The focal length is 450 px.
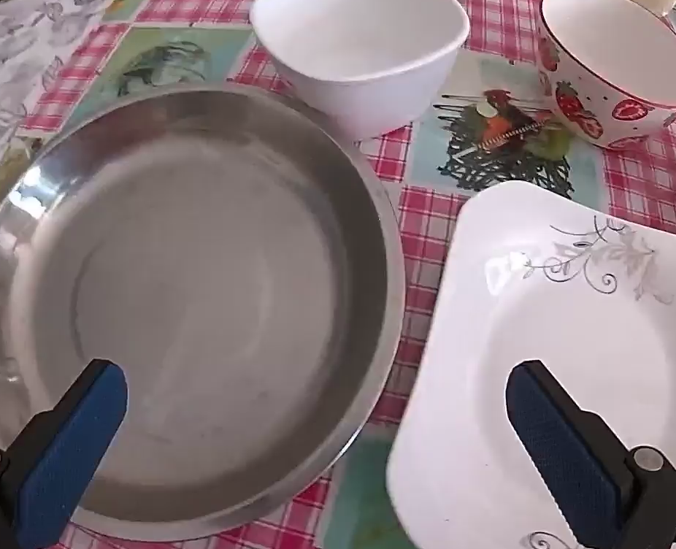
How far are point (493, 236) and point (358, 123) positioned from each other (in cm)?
9.3

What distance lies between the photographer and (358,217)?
0.20 meters

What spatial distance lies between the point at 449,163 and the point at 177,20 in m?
0.25

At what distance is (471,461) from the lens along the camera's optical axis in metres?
0.17

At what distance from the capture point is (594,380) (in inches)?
7.20

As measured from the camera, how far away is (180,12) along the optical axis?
307mm

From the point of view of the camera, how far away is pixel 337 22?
25.4cm

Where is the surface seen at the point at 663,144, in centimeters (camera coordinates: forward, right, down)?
(23.8, 22.5, -8.3)

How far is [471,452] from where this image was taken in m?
0.17

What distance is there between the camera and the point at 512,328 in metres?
0.20

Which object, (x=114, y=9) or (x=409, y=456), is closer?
(x=409, y=456)

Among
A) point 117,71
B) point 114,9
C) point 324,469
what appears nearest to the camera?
point 324,469

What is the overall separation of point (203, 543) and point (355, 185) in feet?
0.58

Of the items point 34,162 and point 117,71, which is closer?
point 34,162

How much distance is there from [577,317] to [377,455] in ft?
0.37

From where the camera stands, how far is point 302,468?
0.15m

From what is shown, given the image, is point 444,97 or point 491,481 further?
point 444,97

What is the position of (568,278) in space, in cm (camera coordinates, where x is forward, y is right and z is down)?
(20.1, 11.4, 0.4)

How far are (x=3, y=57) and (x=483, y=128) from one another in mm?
448

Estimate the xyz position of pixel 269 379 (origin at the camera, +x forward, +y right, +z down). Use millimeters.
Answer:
(197, -31, 48)

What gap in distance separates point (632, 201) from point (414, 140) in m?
0.14

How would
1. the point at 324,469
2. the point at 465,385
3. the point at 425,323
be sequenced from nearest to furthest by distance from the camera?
the point at 324,469, the point at 465,385, the point at 425,323

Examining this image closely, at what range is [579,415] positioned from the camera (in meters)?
0.08
